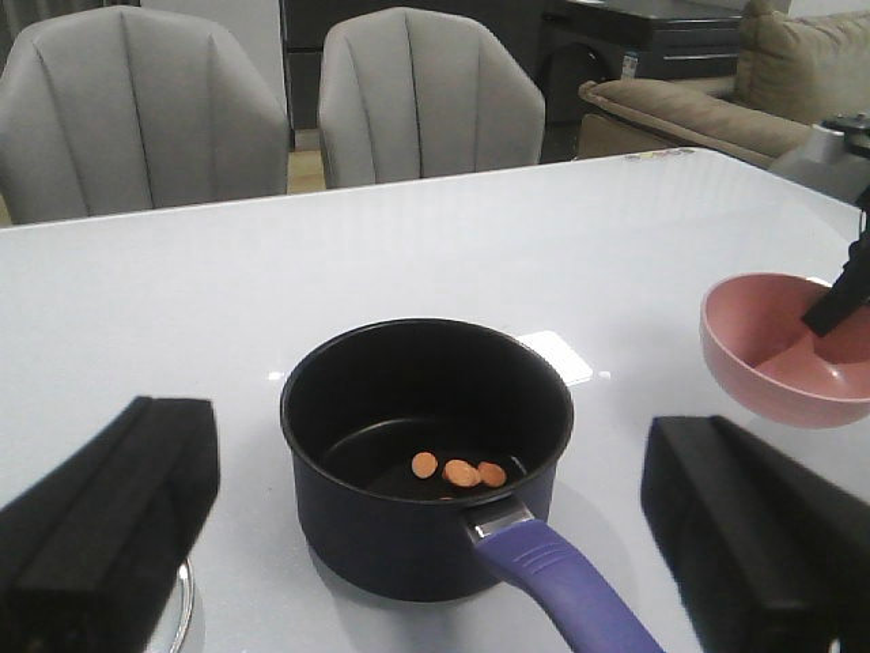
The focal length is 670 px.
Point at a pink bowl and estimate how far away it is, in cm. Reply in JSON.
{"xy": [798, 367], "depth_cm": 49.0}
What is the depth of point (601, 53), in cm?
190.0
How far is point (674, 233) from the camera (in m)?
0.800
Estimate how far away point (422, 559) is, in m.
0.341
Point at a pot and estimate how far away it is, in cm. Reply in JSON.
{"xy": [390, 391], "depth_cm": 46.9}
